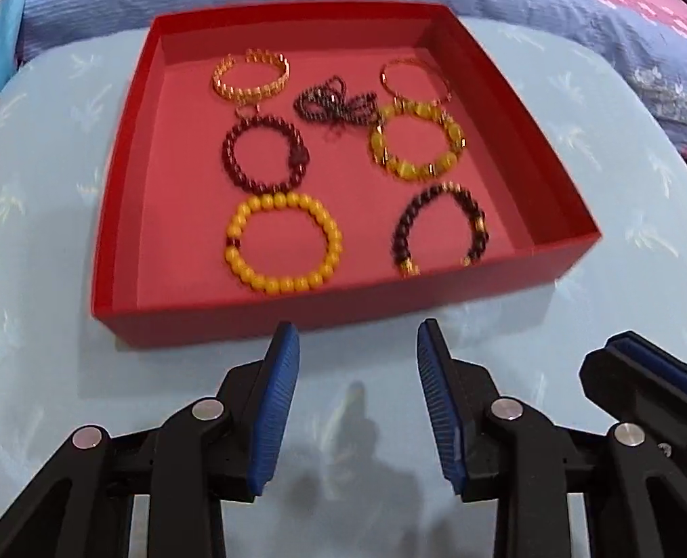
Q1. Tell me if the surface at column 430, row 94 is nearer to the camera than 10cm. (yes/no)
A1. no

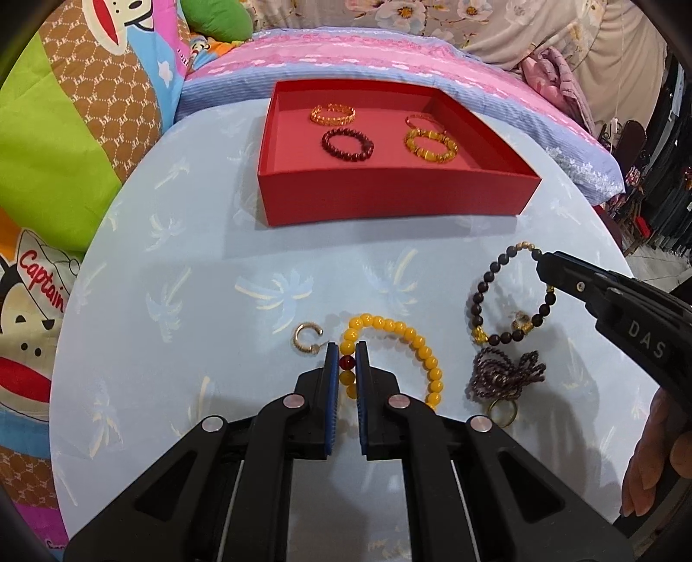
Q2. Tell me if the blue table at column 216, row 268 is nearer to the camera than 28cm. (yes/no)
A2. yes

